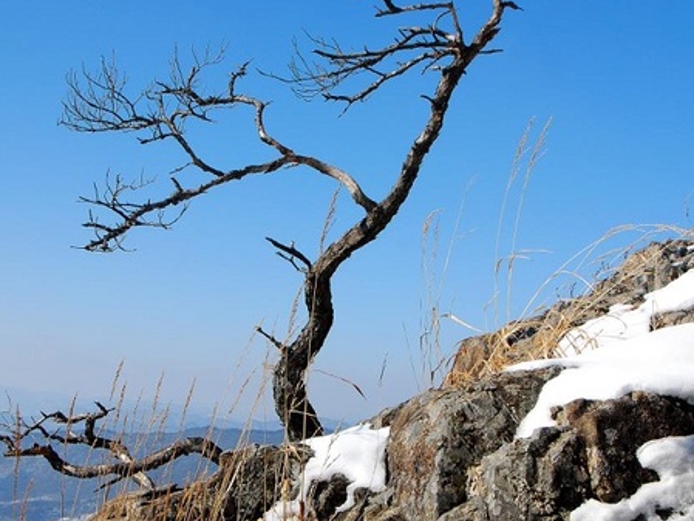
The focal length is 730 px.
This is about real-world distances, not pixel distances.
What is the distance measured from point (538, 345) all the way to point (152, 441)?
1.59 m

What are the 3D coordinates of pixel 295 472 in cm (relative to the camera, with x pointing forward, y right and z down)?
(264, -19, 77)

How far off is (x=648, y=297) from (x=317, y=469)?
1.79 metres

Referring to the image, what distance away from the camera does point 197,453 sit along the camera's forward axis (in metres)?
4.11

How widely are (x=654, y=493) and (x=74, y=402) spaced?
1.89 m

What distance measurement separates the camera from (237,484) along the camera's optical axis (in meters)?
2.64

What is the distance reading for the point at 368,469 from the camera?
2535 mm

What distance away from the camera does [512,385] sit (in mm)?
2306

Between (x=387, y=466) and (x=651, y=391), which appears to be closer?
(x=651, y=391)

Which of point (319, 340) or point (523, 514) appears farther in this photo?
point (319, 340)

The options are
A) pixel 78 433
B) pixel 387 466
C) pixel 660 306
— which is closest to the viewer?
pixel 387 466

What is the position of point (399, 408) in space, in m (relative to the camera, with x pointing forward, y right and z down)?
(2.89, 0.21, 0.59)

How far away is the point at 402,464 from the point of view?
233cm

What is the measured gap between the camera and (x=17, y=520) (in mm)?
2342

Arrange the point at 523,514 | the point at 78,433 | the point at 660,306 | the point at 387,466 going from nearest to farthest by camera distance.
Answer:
the point at 523,514 < the point at 387,466 < the point at 660,306 < the point at 78,433

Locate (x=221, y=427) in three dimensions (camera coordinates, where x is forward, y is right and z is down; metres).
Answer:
(2.61, -0.45, 0.60)

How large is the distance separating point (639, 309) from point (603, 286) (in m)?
0.59

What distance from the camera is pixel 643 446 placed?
194 cm

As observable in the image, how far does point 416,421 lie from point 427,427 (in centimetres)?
10

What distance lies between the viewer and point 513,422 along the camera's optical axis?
7.18ft

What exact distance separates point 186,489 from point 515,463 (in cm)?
122

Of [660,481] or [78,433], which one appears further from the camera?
[78,433]

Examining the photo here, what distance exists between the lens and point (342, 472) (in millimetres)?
2548
